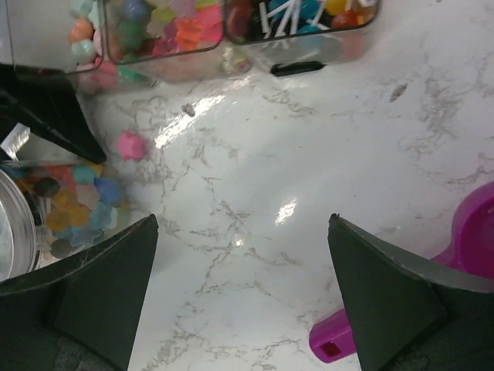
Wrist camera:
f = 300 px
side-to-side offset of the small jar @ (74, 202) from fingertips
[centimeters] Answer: 12.8 left
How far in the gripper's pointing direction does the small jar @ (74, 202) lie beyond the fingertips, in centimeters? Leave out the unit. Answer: 5.9
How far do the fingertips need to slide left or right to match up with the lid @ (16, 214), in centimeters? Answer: 14.5 left
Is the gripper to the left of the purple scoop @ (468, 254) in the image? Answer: yes
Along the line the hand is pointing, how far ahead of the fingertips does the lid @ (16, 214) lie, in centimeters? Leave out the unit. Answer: 3.1
